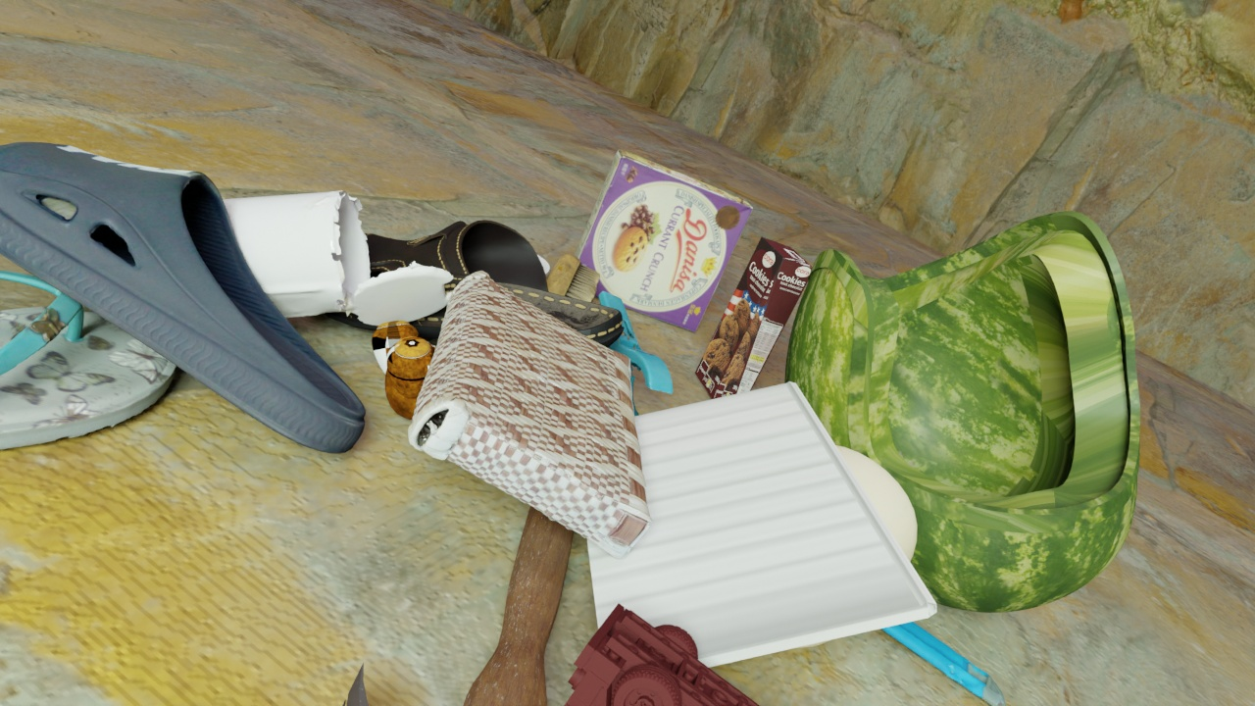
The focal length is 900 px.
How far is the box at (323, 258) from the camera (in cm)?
56.3
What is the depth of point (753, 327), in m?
0.780
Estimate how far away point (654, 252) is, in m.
0.897
